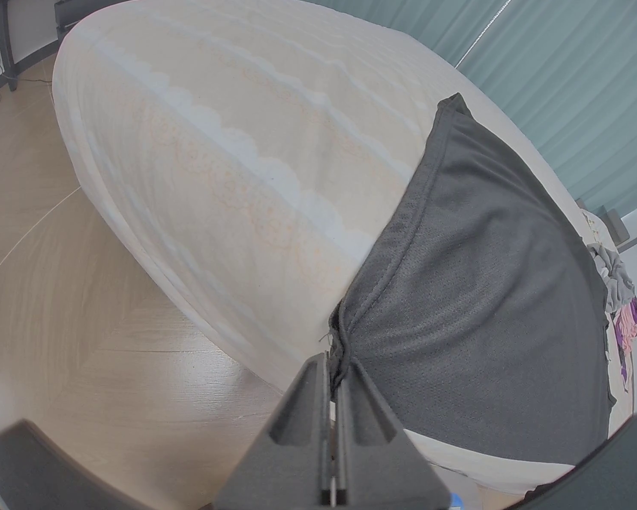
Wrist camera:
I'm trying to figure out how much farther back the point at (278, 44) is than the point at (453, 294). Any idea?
58 millimeters
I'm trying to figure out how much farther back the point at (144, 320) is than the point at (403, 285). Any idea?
292 millimeters
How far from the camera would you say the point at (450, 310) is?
103 millimeters
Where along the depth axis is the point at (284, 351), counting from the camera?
119 millimeters
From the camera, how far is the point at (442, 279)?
108 millimeters
